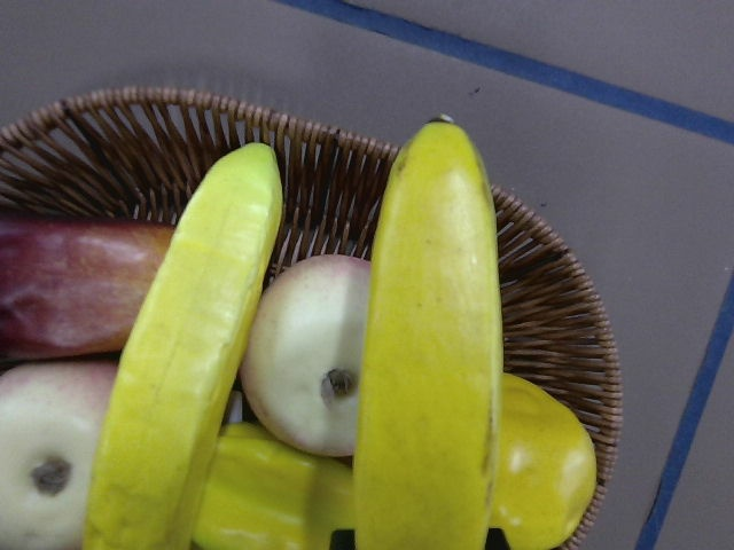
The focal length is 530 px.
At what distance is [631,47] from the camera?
0.26m

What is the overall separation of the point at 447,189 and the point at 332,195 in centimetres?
11.6

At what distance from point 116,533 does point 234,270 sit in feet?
0.30

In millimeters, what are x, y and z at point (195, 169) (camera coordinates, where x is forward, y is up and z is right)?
(240, 47, -78)

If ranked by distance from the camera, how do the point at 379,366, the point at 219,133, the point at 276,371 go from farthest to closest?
the point at 219,133
the point at 276,371
the point at 379,366

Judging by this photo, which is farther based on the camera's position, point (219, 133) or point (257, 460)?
point (219, 133)

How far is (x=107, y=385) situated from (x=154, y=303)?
0.188ft

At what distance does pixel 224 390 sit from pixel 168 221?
0.11 metres

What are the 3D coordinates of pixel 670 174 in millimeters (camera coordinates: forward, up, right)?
(264, 49, 151)

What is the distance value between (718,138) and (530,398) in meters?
0.17

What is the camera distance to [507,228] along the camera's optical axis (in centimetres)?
22.7

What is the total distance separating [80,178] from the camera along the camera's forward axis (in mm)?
236

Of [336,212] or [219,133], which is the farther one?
[336,212]

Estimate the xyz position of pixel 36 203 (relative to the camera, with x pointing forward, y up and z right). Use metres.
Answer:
(0.234, 0.031, -0.147)

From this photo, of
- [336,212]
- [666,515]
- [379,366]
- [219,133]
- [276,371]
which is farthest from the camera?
[666,515]

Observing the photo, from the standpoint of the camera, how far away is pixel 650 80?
0.26 meters

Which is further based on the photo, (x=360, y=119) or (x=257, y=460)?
(x=360, y=119)

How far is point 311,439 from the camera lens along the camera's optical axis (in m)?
0.19

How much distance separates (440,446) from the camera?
4.78 inches

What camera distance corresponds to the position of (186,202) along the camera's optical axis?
0.25 meters

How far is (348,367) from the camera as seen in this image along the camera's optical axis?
187 millimetres

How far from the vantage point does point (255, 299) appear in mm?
186

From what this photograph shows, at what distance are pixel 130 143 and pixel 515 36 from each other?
7.30 inches
